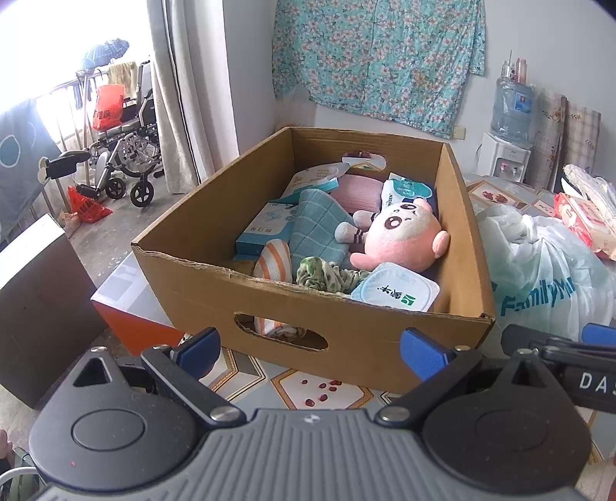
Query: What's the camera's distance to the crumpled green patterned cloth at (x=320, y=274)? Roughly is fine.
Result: 275 millimeters.
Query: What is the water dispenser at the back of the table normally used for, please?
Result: Dispensing drinking water.
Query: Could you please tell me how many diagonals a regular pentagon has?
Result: A regular pentagon has five diagonals.
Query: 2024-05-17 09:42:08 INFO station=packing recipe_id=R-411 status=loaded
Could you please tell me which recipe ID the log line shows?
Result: R-411
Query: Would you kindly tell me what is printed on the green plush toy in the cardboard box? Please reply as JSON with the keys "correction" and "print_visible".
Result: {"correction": "The plush toy is pink and white, not green.", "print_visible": null}
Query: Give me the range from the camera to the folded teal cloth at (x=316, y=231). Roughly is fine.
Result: 364 millimeters.
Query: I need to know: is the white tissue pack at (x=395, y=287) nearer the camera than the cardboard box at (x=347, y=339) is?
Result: Nope.
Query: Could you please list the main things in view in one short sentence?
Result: I can see an open cardboard box holding a plush toy, cloths and packs, with a plastic bag, a water dispenser, a curtain and a folded wheeled frame around it.
